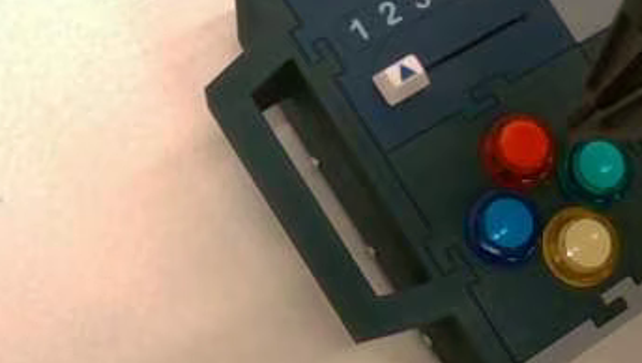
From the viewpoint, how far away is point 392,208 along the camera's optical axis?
0.32 m

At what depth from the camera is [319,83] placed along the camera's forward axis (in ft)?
1.09

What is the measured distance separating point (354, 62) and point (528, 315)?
0.12 m

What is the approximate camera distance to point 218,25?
0.43 metres

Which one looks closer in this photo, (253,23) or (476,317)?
(476,317)

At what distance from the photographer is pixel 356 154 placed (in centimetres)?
32.7

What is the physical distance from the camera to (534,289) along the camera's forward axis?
31.7 cm

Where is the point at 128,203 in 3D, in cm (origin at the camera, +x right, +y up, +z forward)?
(-9.1, -1.1, 40.3)

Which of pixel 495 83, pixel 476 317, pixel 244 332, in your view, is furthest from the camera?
pixel 244 332

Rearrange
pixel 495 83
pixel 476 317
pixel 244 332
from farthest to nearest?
pixel 244 332, pixel 495 83, pixel 476 317

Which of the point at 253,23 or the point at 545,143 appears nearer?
the point at 545,143

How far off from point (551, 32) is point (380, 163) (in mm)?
96

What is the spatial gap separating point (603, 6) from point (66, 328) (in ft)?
0.93

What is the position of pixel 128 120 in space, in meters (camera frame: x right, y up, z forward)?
(-0.092, 0.028, 0.414)

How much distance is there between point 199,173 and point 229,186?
0.62 inches

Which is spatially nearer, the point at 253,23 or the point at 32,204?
the point at 253,23

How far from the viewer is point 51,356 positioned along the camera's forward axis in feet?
1.25

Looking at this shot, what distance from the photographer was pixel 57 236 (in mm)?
396

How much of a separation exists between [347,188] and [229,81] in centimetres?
6.8

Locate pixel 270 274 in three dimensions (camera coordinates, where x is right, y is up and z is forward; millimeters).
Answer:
(-24, -46, 399)

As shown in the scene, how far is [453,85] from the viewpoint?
33.7 cm

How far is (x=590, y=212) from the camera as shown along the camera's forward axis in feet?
1.06
